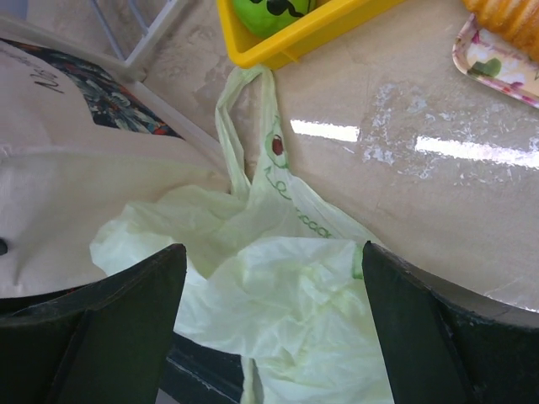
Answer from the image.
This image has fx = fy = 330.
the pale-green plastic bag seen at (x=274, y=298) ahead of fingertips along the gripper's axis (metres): 0.014
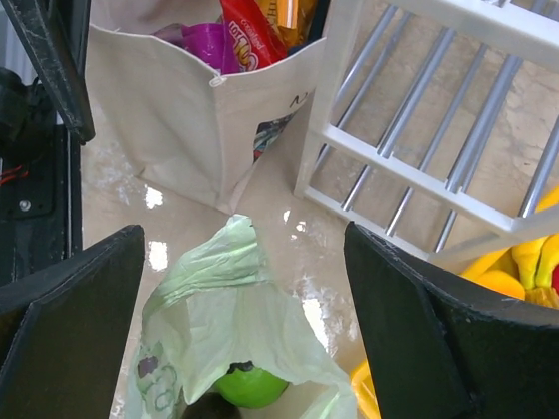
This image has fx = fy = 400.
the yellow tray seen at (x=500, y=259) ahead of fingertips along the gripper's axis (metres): 0.138
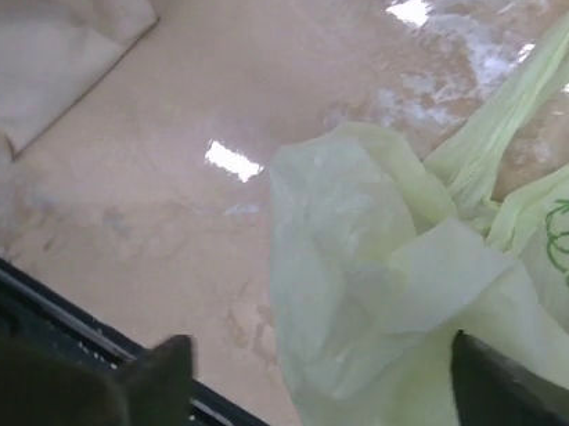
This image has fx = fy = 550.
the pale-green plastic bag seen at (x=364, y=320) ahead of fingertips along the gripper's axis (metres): 0.020
